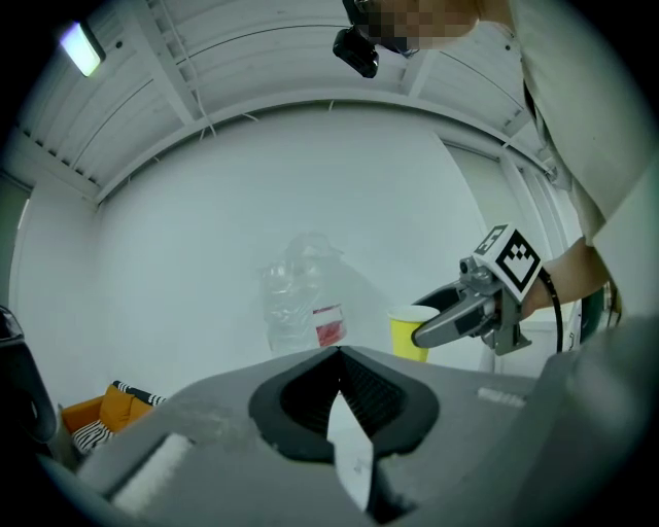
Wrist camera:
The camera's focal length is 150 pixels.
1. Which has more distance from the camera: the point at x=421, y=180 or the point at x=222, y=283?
The point at x=421, y=180 is more distant.
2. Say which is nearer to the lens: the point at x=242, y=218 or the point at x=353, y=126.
It looks like the point at x=242, y=218 is nearer.
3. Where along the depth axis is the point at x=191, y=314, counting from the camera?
About 711 mm.
